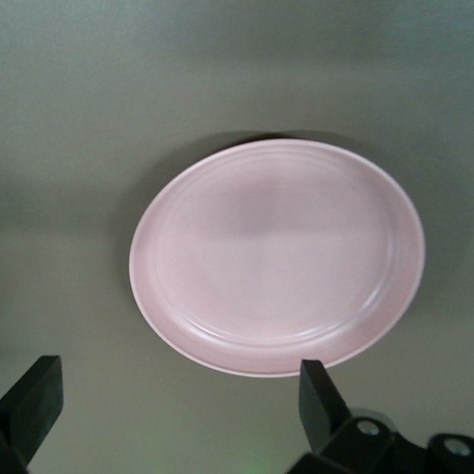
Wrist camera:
- Could you tell me the width of the pink plate?
A. 127 millimetres
B. 201 millimetres
- B
- What's the camera's distance to the pink plate?
A. 295 millimetres
B. 160 millimetres
C. 543 millimetres
- A
